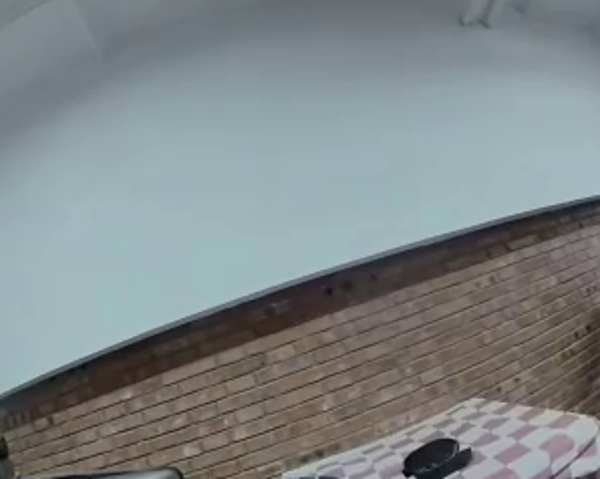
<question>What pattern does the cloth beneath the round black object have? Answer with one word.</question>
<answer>Checkered</answer>
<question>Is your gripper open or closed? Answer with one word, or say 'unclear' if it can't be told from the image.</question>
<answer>Unclear</answer>
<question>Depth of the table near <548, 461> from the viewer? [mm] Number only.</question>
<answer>413</answer>
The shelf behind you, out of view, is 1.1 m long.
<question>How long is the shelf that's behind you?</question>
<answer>1.1 m</answer>
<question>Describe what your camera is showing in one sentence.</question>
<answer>A tilted view shows a brick wall below a large pale blue-grey surface, with a black object on a pink and white checkered cloth at the bottom.</answer>
